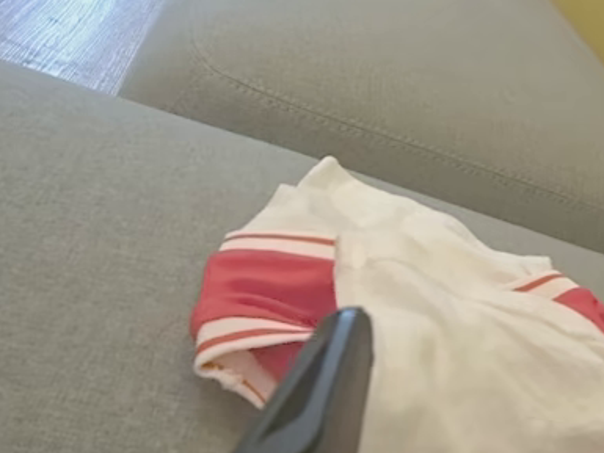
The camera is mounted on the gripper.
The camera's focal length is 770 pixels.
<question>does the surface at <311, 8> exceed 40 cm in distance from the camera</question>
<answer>Yes</answer>
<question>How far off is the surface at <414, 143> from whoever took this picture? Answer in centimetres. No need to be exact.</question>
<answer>Approx. 60 cm</answer>
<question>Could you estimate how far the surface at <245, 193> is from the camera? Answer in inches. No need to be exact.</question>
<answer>Approx. 15 in</answer>
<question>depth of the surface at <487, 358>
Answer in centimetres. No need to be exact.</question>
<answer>Approx. 24 cm</answer>
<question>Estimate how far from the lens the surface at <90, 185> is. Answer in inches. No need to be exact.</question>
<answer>Approx. 13 in</answer>
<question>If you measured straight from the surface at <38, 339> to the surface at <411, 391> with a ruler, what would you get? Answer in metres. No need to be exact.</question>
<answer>Approx. 0.11 m</answer>
